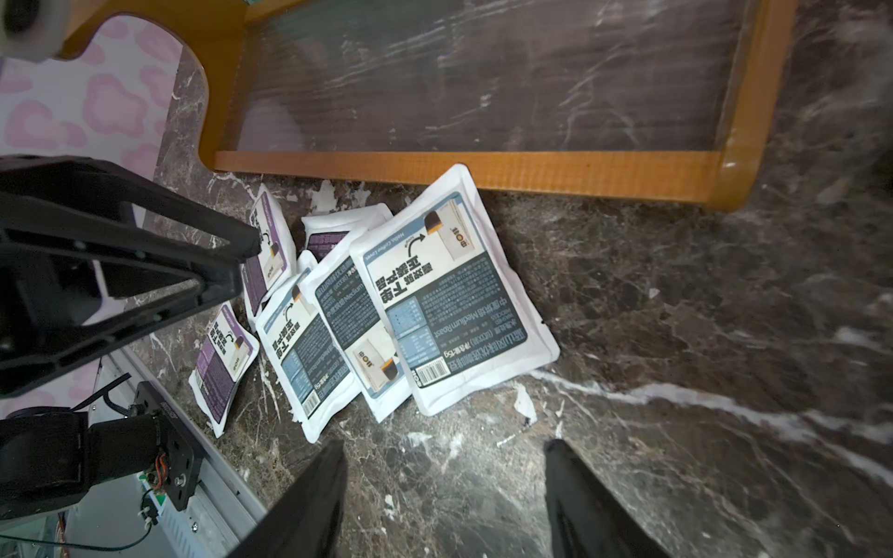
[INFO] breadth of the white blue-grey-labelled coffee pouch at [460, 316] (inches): 3
